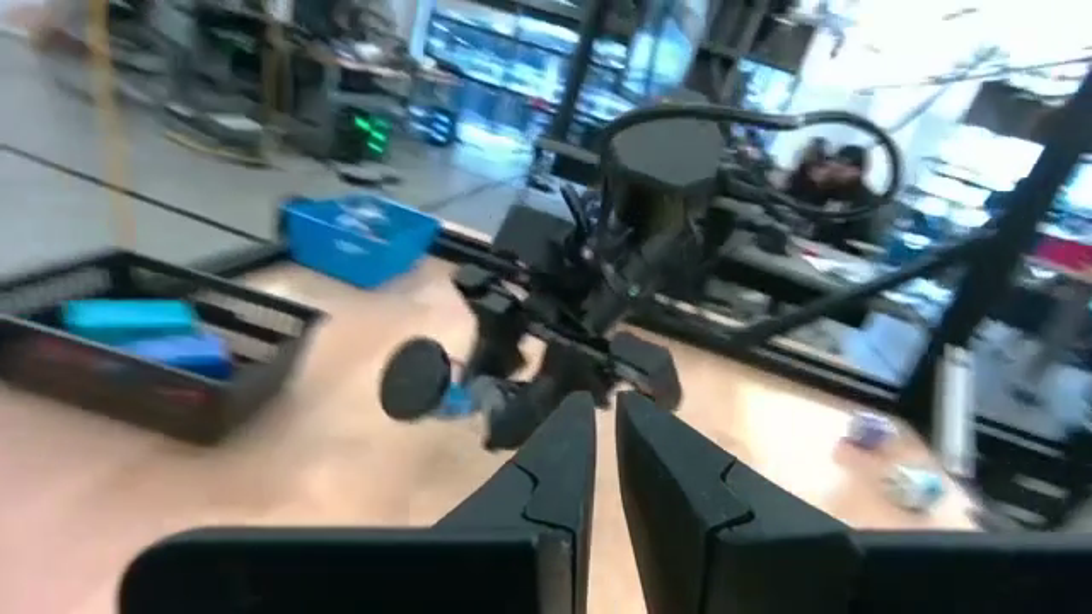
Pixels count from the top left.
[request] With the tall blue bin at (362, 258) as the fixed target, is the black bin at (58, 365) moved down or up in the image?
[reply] up
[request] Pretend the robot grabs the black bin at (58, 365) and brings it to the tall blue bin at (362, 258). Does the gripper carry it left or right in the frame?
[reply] right
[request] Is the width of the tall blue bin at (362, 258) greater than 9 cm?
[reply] yep
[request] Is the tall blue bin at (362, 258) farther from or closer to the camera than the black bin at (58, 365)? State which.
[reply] farther
